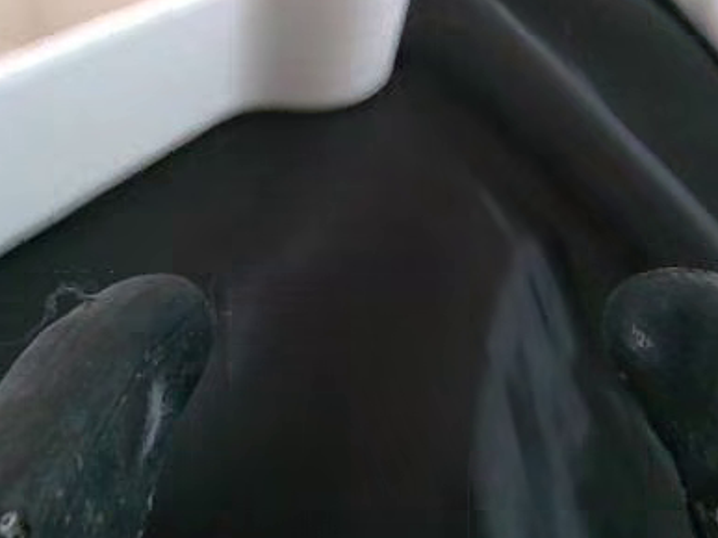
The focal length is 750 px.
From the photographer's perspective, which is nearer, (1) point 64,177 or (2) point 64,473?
(2) point 64,473

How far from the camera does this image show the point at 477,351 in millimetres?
138

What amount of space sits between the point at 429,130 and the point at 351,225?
44 millimetres

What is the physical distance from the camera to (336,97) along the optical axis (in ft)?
0.610

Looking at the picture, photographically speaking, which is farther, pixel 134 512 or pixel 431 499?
pixel 431 499

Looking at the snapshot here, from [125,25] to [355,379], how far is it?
3.00 inches

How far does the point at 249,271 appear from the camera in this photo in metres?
0.145

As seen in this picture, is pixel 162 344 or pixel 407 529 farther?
pixel 407 529

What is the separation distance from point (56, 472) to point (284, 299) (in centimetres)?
8.0

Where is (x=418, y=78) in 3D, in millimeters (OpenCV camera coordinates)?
(16, -53, 206)

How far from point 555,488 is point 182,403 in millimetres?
63

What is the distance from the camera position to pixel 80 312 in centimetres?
8.4

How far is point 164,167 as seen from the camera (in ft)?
0.538

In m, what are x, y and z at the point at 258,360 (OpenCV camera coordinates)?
(-0.017, 0.016, 0.130)

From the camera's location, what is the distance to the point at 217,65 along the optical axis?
0.537 ft

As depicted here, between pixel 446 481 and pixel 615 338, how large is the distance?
37 mm

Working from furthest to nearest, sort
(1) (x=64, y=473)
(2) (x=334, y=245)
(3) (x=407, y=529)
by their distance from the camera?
(2) (x=334, y=245) > (3) (x=407, y=529) > (1) (x=64, y=473)

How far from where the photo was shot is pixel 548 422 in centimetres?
12.8

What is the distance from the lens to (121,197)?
155 millimetres

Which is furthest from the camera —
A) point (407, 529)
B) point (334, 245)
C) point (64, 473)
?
point (334, 245)

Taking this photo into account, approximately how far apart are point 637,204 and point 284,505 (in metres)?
0.102

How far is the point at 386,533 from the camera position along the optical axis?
111 millimetres

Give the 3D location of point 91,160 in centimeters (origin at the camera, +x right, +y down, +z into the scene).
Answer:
(-5.2, -2.1, 14.6)
